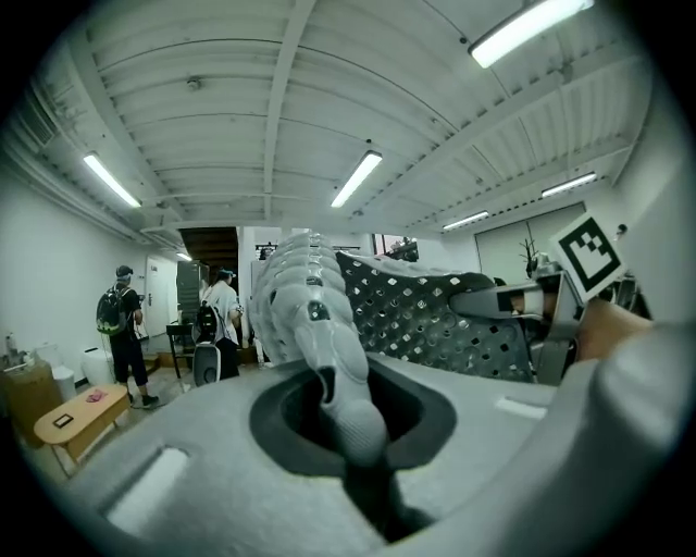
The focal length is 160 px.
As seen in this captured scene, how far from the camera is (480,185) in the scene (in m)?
2.29

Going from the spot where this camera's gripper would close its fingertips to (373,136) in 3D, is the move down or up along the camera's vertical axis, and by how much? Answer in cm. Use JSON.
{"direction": "up", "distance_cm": 157.1}

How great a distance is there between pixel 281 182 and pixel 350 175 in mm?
1075

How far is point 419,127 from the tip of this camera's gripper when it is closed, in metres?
2.18

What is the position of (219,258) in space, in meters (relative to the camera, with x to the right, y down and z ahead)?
(-2.901, -0.351, 3.191)

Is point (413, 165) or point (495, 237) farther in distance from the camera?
point (495, 237)

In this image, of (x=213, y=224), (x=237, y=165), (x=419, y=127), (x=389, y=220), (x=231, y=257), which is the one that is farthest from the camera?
(x=389, y=220)

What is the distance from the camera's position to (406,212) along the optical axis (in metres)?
3.51

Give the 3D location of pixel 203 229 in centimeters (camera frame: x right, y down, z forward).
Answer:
(-299.3, -94.1, 274.9)

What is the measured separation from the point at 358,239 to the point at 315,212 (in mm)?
1694

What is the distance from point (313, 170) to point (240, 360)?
330.2 cm

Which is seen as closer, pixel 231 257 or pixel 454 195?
pixel 454 195

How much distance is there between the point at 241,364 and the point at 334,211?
3.40m

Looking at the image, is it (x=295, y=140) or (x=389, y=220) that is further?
(x=389, y=220)

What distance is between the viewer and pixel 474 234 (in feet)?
13.08

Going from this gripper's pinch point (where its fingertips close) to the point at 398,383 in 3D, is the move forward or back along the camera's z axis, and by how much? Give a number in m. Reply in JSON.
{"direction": "back", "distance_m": 0.038}

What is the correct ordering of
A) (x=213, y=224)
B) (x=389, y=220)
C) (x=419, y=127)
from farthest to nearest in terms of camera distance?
(x=389, y=220)
(x=213, y=224)
(x=419, y=127)

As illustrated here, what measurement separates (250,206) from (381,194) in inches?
91.89

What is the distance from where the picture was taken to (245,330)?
265.8 cm

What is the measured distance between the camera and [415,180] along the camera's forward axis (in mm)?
2062

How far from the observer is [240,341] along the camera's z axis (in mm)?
2633

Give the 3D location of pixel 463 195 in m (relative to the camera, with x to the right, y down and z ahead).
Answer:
(2.334, -1.567, 2.689)

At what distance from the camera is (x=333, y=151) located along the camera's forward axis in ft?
5.58

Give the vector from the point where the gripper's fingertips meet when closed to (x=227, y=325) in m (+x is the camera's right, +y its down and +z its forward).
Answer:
(-1.203, 0.472, 1.296)

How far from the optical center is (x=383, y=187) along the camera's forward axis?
2.54 meters

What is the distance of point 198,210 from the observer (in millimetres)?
2243

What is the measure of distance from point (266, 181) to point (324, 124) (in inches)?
39.70
